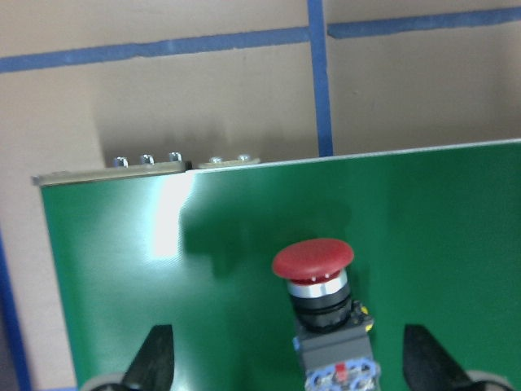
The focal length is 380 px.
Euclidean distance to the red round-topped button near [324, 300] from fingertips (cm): 4
